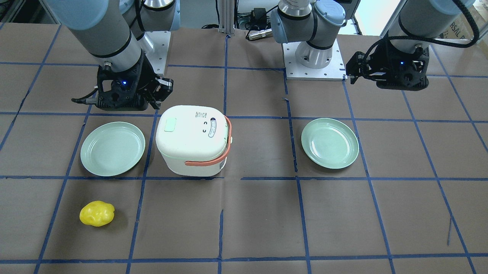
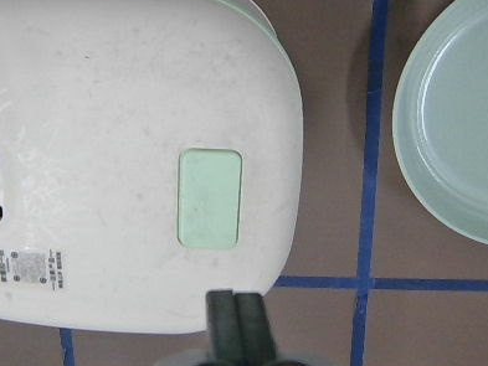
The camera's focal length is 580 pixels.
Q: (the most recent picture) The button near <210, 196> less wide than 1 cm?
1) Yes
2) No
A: 2) No
